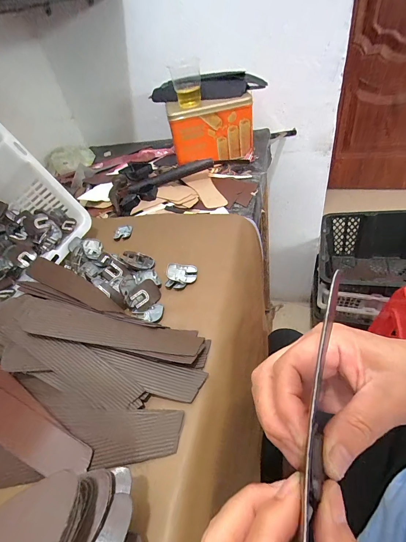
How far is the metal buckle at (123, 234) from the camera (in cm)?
47.0
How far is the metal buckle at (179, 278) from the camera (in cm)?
35.8
